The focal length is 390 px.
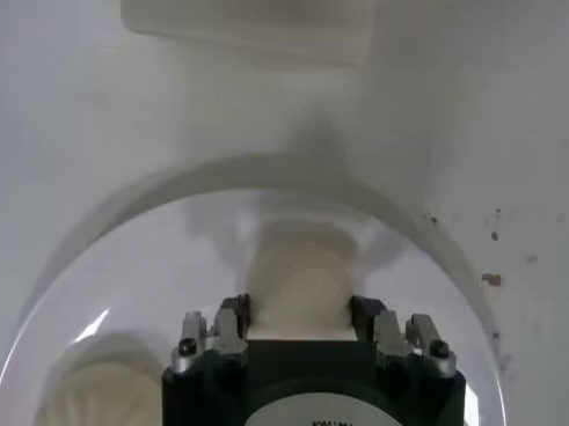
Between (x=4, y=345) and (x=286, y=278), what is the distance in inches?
7.55

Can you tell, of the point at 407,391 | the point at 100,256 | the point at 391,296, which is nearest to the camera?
the point at 407,391

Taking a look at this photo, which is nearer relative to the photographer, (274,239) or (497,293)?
(274,239)

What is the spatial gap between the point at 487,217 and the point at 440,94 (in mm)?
89

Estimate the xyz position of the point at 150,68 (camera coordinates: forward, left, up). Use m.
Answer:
(0.249, 0.087, 0.094)

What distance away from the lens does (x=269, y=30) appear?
0.25 m

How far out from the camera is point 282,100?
253 millimetres

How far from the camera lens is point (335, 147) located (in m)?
0.26

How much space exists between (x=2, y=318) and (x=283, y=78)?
24.2 centimetres

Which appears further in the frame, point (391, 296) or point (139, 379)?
point (391, 296)

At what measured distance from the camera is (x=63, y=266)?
24.9 cm

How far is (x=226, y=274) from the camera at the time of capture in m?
0.24

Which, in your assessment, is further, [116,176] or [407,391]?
[116,176]

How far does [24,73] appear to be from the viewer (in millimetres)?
246

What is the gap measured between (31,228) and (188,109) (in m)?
0.13

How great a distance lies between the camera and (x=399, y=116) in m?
0.26

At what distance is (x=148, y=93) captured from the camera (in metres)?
0.25

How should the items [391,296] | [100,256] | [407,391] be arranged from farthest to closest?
1. [391,296]
2. [100,256]
3. [407,391]

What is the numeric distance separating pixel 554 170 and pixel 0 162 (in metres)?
0.37

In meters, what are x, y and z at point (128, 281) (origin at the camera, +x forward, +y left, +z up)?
(0.232, 0.095, -0.042)

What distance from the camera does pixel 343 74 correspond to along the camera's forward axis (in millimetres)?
255

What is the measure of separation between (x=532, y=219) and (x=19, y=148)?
1.132ft

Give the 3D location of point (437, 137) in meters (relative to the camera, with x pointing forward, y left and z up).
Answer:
(0.258, -0.102, 0.051)
